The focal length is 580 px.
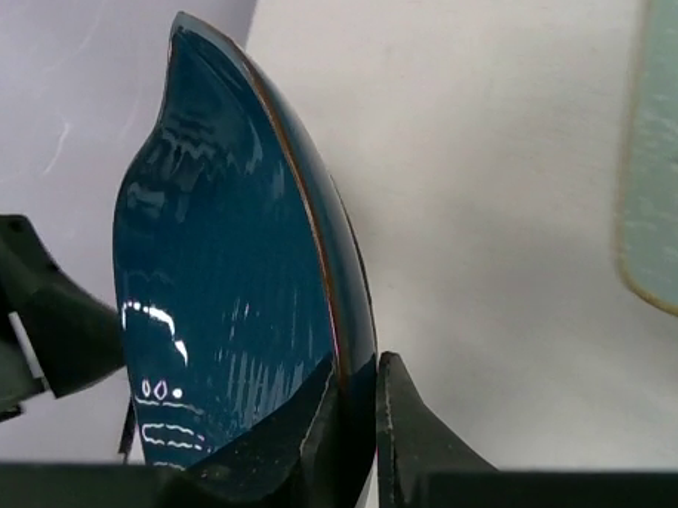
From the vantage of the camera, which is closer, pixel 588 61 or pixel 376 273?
pixel 588 61

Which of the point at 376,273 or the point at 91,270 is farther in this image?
the point at 91,270

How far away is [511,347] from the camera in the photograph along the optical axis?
30.0cm

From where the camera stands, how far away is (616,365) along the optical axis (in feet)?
0.824

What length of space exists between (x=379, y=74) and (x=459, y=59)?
0.083 metres

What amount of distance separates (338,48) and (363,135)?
0.096 metres

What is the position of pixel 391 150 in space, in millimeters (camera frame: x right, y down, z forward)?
(37, -72, 413)

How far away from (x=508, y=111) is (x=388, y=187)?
105 mm

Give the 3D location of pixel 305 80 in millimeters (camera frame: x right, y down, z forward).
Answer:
(-28, -151, 528)

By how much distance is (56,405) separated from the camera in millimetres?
692

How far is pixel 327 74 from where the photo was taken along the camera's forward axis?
49.9 centimetres

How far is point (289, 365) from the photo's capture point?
16.3 centimetres

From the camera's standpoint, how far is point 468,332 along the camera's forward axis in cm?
32.7

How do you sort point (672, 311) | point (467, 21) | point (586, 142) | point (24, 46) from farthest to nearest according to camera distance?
1. point (24, 46)
2. point (467, 21)
3. point (586, 142)
4. point (672, 311)

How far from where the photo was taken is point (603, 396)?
9.98 inches

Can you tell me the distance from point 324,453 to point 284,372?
0.068 m

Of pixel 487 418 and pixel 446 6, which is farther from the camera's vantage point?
pixel 446 6

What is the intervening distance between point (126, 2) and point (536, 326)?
52.1 centimetres

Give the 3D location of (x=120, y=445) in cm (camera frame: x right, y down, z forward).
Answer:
(-27.8, 24.5, 74.5)

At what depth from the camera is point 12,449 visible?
67.9cm

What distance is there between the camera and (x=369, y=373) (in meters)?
0.122

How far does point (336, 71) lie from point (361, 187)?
0.115 meters

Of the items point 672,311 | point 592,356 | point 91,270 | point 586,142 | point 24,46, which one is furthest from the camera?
point 91,270
